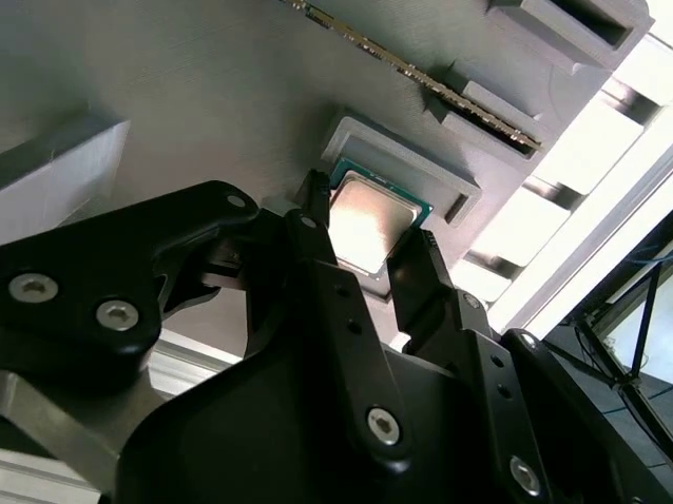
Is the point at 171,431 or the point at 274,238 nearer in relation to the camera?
the point at 171,431

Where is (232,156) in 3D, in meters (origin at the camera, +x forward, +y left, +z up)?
(0.157, 0.039, 0.036)

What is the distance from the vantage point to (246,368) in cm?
7.2

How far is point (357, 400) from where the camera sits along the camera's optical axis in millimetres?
66

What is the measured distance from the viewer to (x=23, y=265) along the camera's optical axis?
0.07 metres

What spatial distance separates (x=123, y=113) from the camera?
149 millimetres

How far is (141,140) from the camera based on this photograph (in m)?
0.15

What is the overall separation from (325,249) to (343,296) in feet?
0.07

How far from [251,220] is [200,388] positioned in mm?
54

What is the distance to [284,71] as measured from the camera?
0.463 ft

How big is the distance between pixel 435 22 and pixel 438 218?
71 mm

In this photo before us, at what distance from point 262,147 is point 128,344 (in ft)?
0.35

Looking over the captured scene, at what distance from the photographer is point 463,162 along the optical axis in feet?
0.51

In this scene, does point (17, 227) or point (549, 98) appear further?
point (549, 98)

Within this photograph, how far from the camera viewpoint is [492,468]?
0.07 meters

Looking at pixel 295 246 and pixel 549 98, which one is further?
pixel 549 98

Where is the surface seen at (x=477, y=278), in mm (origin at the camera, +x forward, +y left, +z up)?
(194, -65, -12)

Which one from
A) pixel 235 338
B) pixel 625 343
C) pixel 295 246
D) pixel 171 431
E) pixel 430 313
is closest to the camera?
pixel 171 431

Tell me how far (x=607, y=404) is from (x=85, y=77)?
6.090 feet

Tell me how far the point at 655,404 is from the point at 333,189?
1.85 metres

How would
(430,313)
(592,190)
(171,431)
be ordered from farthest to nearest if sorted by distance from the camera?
(592,190) > (430,313) > (171,431)

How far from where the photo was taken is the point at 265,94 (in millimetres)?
145

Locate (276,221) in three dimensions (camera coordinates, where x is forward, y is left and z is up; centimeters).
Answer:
(12.0, 1.7, 0.9)
